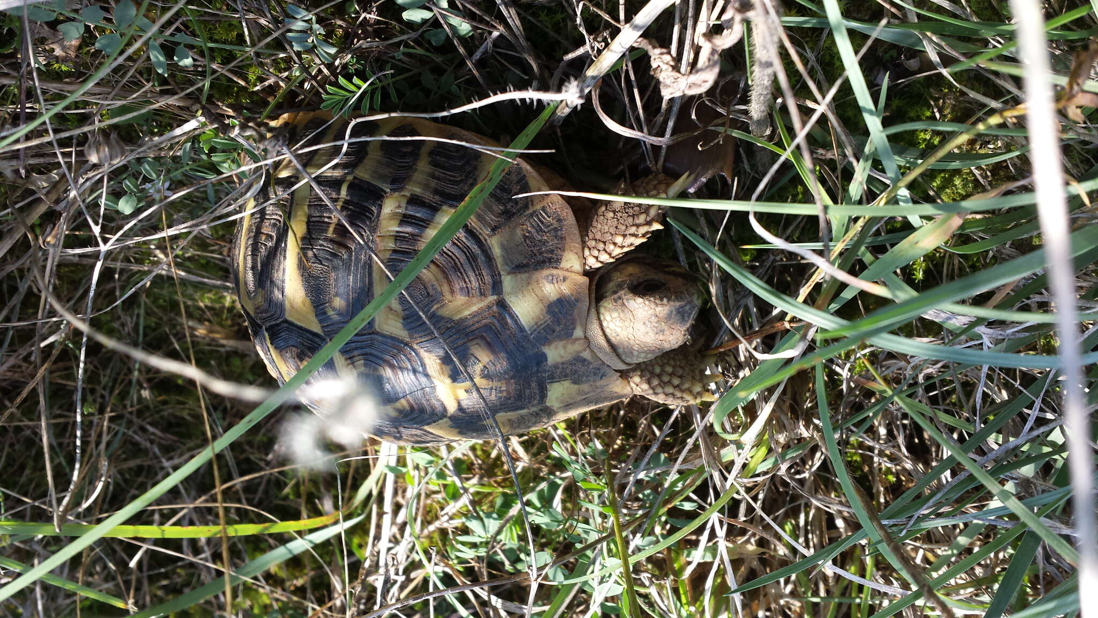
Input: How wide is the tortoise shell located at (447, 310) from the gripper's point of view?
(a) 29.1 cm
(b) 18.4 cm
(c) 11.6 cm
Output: c
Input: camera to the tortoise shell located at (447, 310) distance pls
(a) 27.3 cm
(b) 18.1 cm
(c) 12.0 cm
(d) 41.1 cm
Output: a
